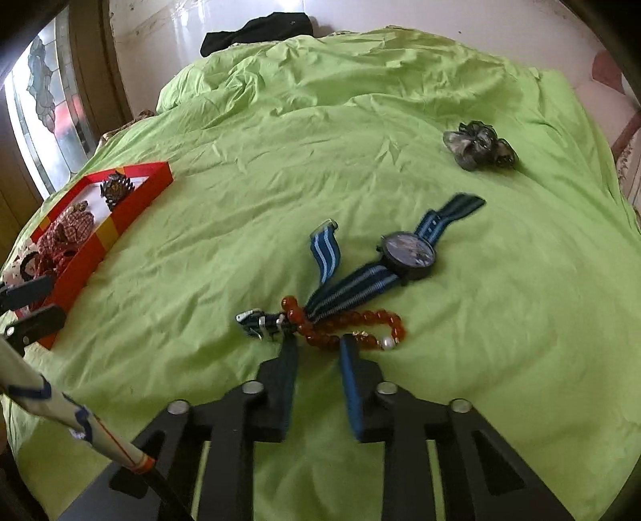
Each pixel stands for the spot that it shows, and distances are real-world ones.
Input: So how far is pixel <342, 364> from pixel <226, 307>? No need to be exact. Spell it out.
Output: Seventy-six millimetres.
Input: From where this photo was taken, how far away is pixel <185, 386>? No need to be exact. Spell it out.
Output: One hundred nine millimetres.
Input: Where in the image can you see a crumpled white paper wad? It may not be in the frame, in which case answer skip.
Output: skip
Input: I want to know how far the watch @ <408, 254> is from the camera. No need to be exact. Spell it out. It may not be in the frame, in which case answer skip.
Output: One hundred fifty-two millimetres.
